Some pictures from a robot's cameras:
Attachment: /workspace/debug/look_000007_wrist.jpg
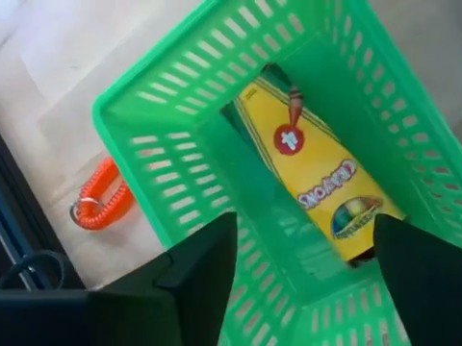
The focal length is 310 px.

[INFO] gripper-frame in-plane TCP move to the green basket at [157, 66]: 6 cm to the left, 5 cm up.
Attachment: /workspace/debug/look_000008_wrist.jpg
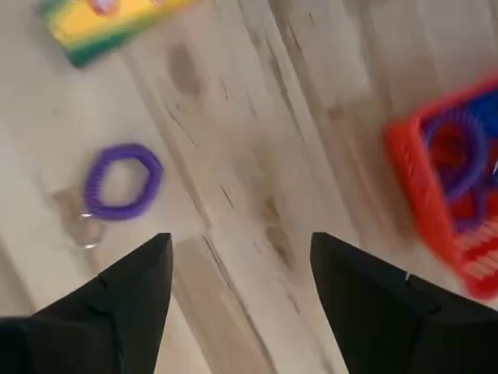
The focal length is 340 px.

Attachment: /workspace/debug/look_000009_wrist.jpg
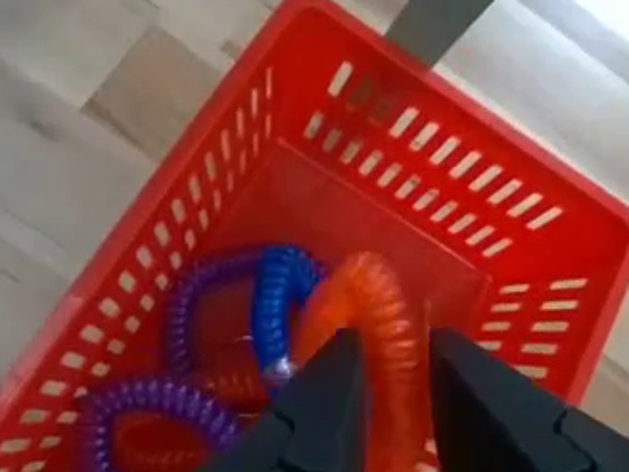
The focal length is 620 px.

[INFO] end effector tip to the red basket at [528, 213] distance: 9 cm.
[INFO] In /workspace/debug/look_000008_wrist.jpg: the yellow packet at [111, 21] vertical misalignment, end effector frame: 8 cm up.
